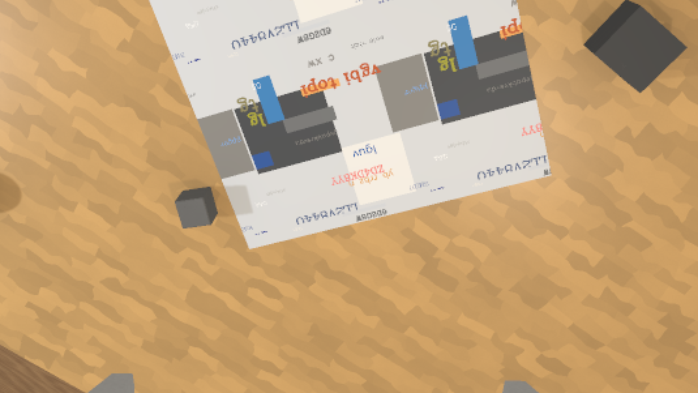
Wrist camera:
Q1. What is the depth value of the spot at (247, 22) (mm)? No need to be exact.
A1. 412 millimeters.

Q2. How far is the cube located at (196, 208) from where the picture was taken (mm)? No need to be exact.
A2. 442 millimeters.

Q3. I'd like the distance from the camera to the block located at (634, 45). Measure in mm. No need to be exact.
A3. 378 millimeters.

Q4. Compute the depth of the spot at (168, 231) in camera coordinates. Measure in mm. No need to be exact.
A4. 474 millimeters.

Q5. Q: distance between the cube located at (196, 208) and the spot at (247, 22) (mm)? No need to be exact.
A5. 124 millimeters.

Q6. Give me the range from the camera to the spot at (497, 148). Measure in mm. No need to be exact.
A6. 433 millimeters.

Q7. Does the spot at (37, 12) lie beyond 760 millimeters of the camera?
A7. No.

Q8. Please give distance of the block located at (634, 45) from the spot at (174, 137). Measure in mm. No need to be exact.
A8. 285 millimeters.

